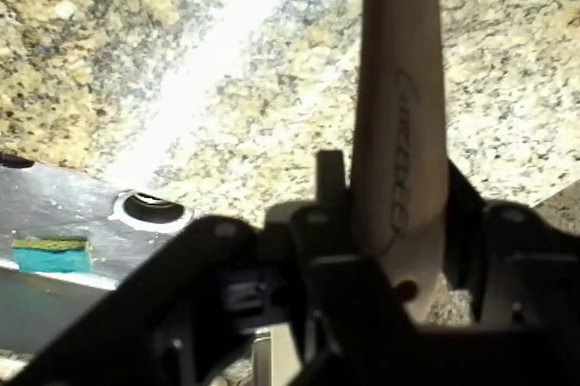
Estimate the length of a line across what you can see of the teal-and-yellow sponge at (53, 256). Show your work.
Actual size ≈ 12.0 cm
Edge pixels: (13, 256), (90, 256)
Apparent size = 90 - 13 = 77 px
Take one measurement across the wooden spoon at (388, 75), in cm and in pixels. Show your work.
Actual size ≈ 1.9 cm
Edge pixels: (359, 75), (443, 75)
Apparent size = 443 - 359 = 84 px
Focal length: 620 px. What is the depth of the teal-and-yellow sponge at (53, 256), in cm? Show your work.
Distance from the camera = focal length * actual size / apparent size = 620 * 12.0 / 77 = 96.6 cm
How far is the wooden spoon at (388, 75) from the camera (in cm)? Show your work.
Distance from the camera = focal length * actual size / apparent size = 620 * 1.9 / 84 = 14.0 cm
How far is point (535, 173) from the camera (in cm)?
57.5
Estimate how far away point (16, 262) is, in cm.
98.7
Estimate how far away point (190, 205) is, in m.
0.605
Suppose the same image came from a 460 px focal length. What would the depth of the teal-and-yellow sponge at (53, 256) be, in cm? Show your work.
Distance from the camera = focal length * actual size / apparent size = 460 * 12.0 / 77 = 71.7 cm
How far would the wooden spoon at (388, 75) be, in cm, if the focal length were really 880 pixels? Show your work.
Distance from the camera = focal length * actual size / apparent size = 880 * 1.9 / 84 = 19.9 cm
